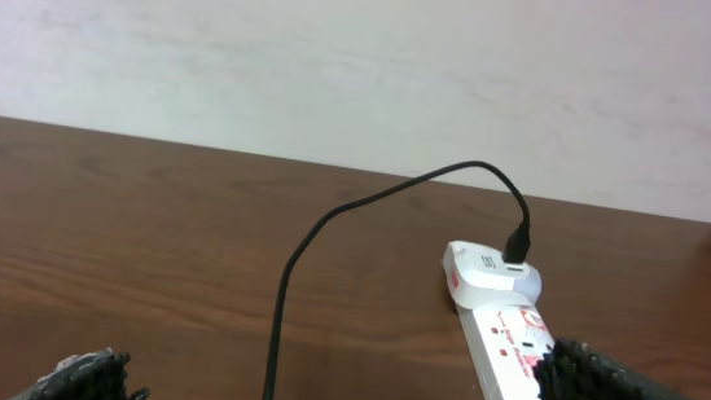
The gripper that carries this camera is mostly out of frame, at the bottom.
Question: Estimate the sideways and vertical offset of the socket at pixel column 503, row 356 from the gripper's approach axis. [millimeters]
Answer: 126 mm right and 134 mm down

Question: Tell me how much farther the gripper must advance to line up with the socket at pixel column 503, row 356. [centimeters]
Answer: 16.3 cm

